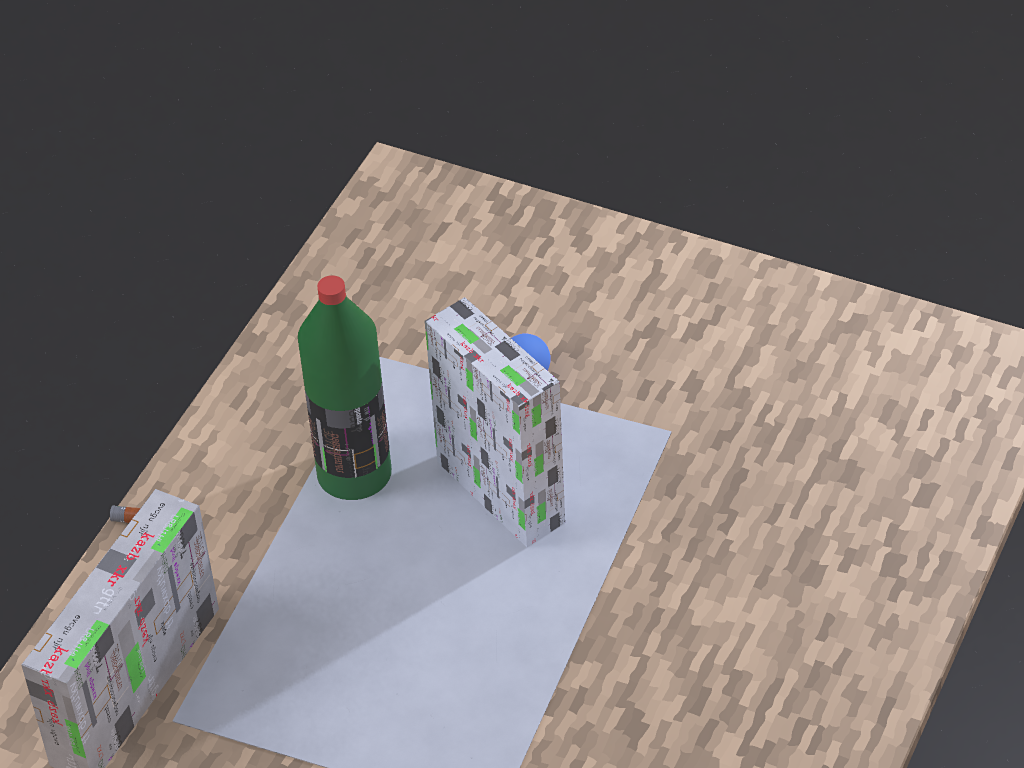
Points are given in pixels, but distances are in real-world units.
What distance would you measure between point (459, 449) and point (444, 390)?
0.086 meters

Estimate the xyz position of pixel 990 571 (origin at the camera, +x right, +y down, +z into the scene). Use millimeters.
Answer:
(539, 211, 3160)

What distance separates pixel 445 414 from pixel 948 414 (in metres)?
0.601

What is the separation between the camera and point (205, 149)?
4.815m

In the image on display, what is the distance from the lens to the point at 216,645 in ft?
10.221

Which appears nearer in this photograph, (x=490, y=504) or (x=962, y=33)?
(x=490, y=504)

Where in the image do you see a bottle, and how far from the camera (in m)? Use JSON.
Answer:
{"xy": [344, 395], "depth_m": 3.118}

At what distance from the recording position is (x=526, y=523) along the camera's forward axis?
316.1 cm

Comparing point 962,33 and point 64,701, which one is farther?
point 962,33

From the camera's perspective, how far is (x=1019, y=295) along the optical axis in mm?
4504

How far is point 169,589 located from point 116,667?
0.109m

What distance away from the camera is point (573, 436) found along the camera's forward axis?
3.303 metres

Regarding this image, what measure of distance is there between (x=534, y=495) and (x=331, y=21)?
6.809 ft

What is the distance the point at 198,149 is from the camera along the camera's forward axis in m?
4.816

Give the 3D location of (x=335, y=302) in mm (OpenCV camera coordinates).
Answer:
(-192, -89, 3050)

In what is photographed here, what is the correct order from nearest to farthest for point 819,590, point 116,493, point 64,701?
point 64,701, point 819,590, point 116,493

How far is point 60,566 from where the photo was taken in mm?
4205

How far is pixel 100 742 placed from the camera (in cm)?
298.1
